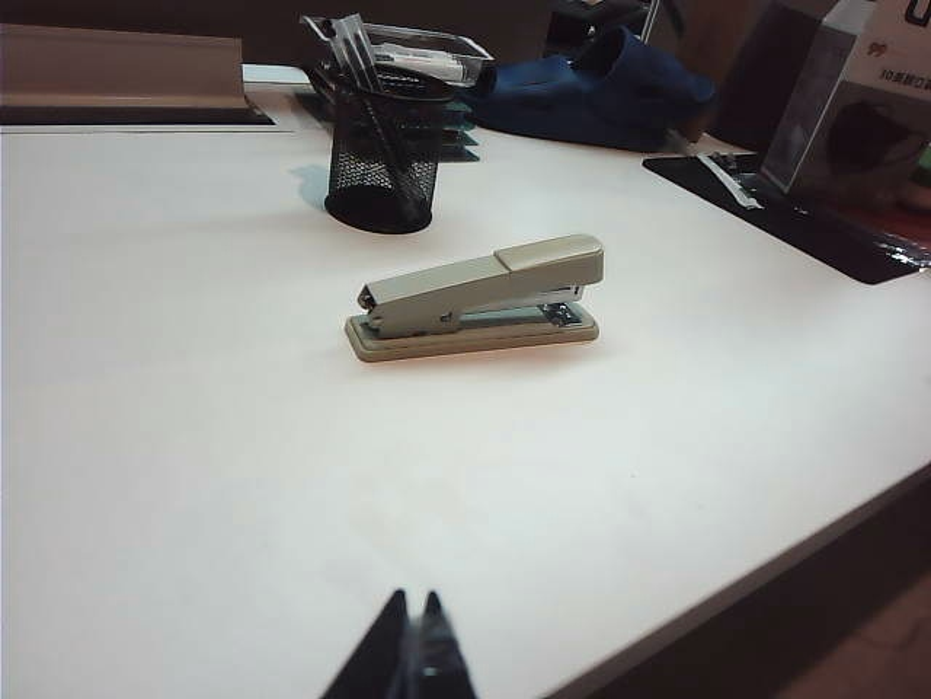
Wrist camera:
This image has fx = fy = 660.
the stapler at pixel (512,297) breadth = 5.2 cm
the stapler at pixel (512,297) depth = 37.9 cm
